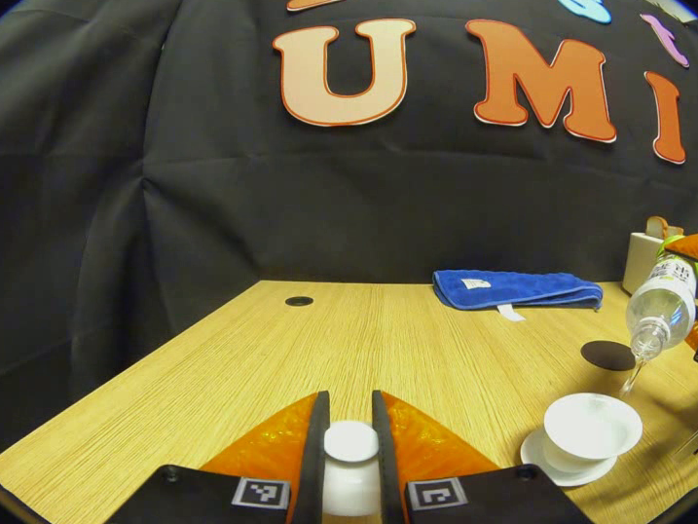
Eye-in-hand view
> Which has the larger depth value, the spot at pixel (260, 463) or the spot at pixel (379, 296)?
spot at pixel (379, 296)
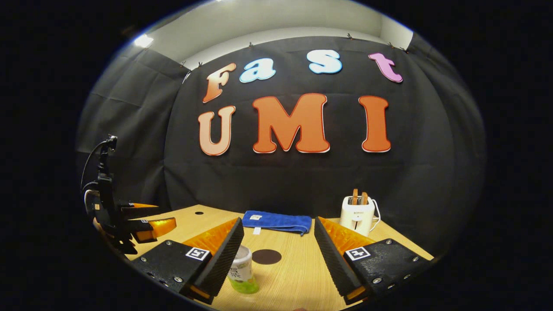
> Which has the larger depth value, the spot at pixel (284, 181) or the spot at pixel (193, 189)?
spot at pixel (193, 189)
